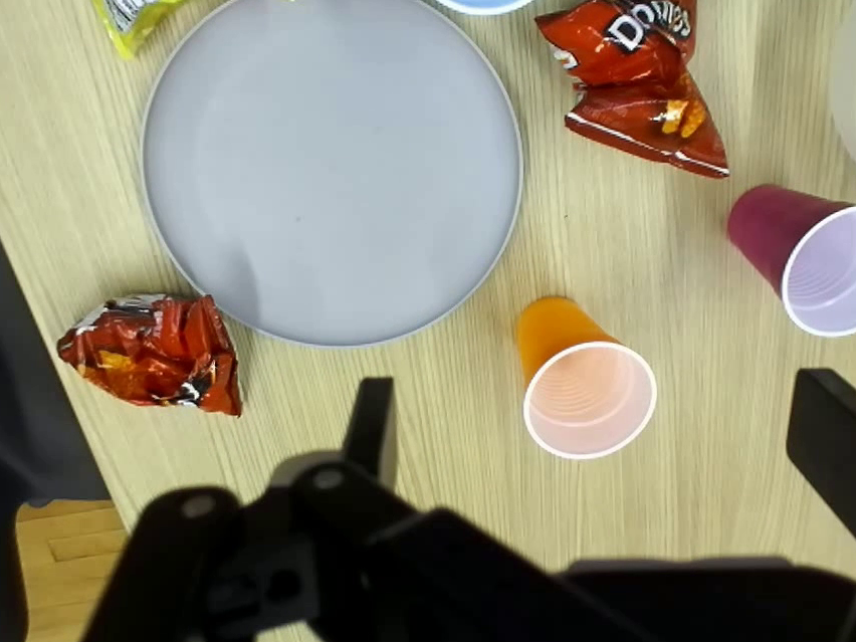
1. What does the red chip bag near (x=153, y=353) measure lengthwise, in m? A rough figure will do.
around 0.12 m
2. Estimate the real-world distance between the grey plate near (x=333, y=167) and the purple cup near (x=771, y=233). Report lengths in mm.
around 311 mm
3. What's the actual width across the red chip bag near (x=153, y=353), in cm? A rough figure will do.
around 8 cm
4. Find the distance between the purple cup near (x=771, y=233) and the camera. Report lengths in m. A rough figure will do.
around 0.51 m
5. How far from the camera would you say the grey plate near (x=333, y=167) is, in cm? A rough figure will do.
around 53 cm
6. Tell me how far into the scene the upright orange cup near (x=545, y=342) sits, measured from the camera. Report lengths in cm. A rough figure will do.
around 52 cm
